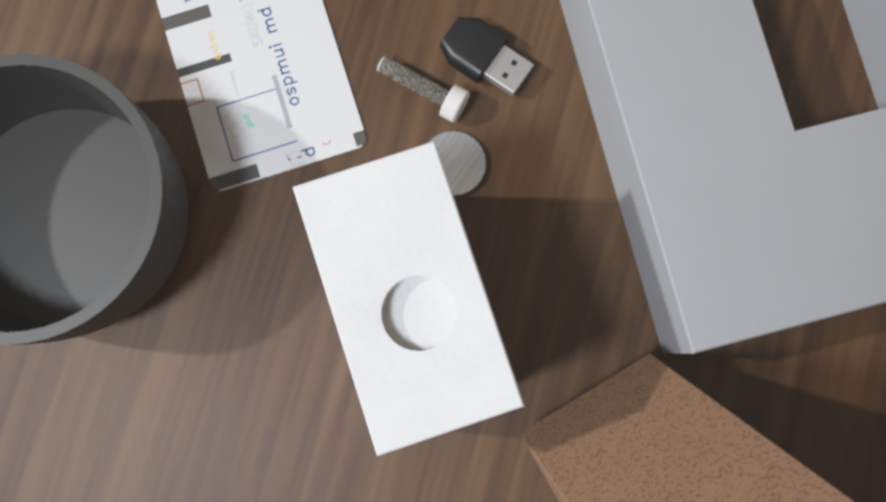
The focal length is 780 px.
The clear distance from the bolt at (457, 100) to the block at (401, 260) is 1 inch.
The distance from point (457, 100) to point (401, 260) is 3 inches.
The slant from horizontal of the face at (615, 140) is 90°.
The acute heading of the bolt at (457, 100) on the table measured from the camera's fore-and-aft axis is 61°.
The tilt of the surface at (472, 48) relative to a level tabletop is 0°.
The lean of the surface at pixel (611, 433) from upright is 21°.
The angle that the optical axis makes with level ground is 83°.
